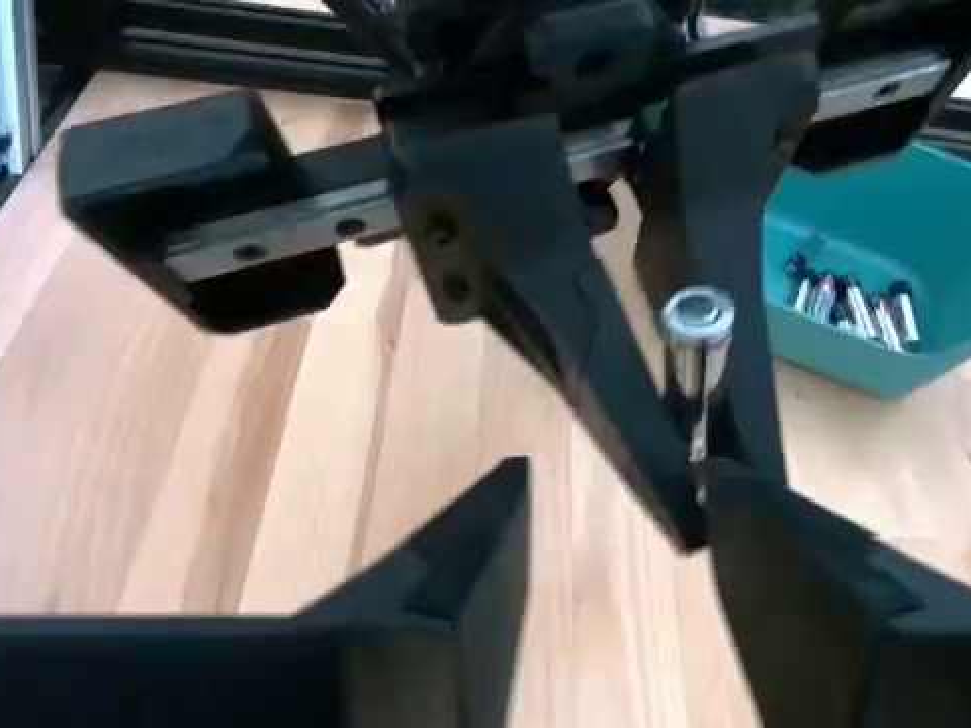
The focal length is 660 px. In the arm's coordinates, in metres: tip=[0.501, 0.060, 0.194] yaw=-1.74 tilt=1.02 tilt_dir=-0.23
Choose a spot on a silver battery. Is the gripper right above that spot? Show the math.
Silver battery: at (698, 316)
Where the gripper would land: (624, 480)
Offset right in the image ~ 0.010 m
Offset up in the image ~ 0.020 m
Image right, in the arm's axes = (cos(yaw), sin(yaw)) = (cos(-1.74), sin(-1.74)) = (-0.168, -0.986)
Image up, in the arm's axes = (-sin(yaw), cos(yaw)) = (0.986, -0.168)
Move = offset right * image right + offset up * image up = 0.010 * (-0.168, -0.986) + 0.020 * (0.986, -0.168) = (0.018, -0.013) m
Goal = tip + move = (0.501, 0.060) + (0.018, -0.013) = (0.519, 0.047) m
Length of the move = sqrt(0.018**2 + (-0.013)**2) = 0.022 m
Lined up (within 0.02 m)? 0.022 >= 0.02, so no
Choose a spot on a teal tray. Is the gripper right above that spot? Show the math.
Teal tray: at (909, 219)
Where the gripper would land: (624, 480)
Offset right in the image ~ 0.226 m
Offset up in the image ~ 0.277 m
Image right, in the arm's axes = (cos(yaw), sin(yaw)) = (cos(-1.74), sin(-1.74)) = (-0.168, -0.986)
Image up, in the arm's axes = (-sin(yaw), cos(yaw)) = (0.986, -0.168)
Move = offset right * image right + offset up * image up = 0.226 * (-0.168, -0.986) + 0.277 * (0.986, -0.168) = (0.235, -0.269) m
Goal = tip + move = (0.501, 0.060) + (0.235, -0.269) = (0.736, -0.209) m
Length of the move = sqrt(0.235**2 + (-0.269)**2) = 0.357 m
Lined up (within 0.02 m)? 0.357 >= 0.02, so no
